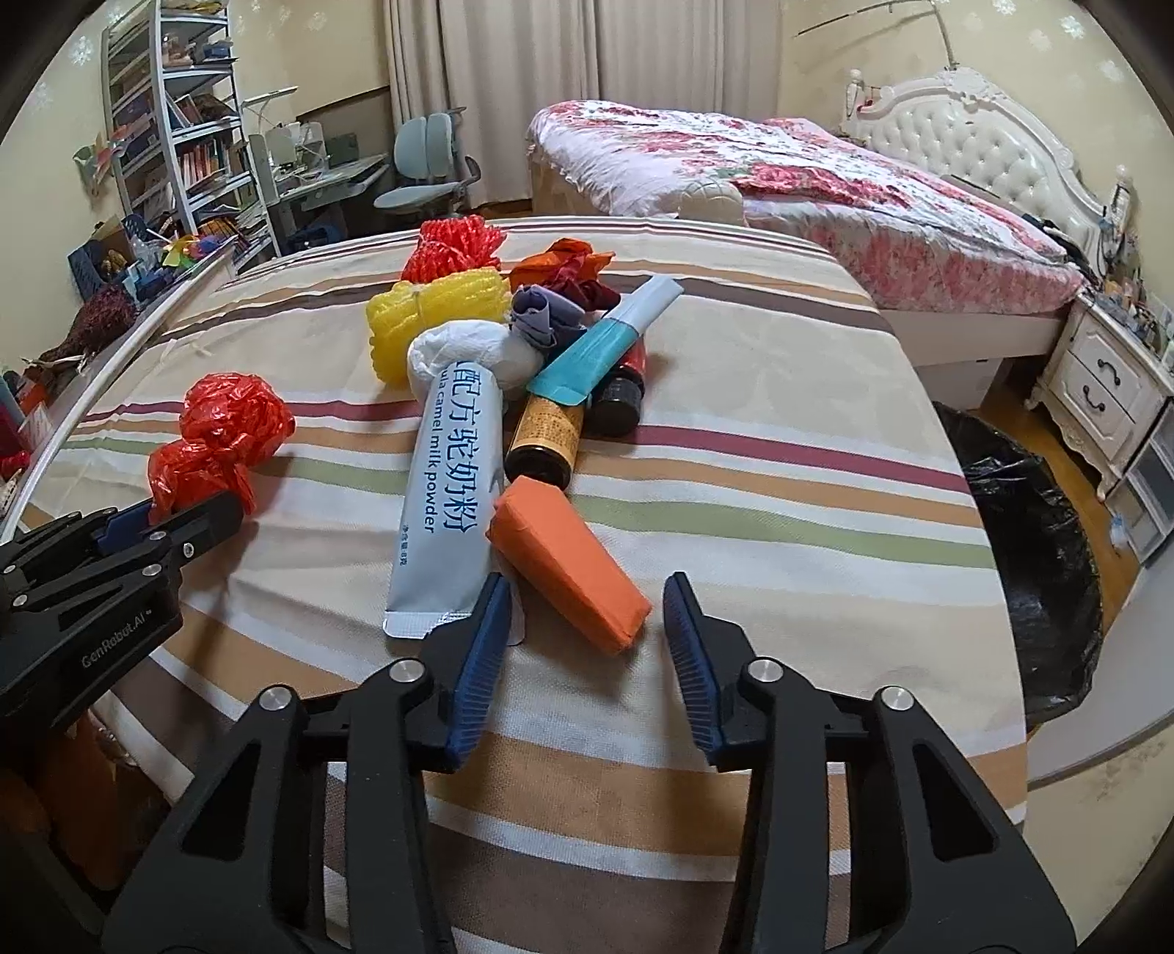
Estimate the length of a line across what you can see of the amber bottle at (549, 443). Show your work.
True size ≈ 2.3 cm
Edges: (512, 436), (577, 449)
Size in the image = sqrt((577 - 512)^2 + (449 - 436)^2) = 66 px
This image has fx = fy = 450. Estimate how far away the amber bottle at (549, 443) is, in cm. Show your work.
Distance = focal length * true size / size in the image = 450 * 2.3 / 66 = 15.7 cm
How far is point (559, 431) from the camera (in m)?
0.154
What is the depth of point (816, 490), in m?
0.159
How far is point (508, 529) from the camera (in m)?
0.117
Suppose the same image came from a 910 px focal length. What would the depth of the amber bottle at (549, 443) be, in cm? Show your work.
Distance = focal length * true size / size in the image = 910 * 2.3 / 66 = 31.7 cm
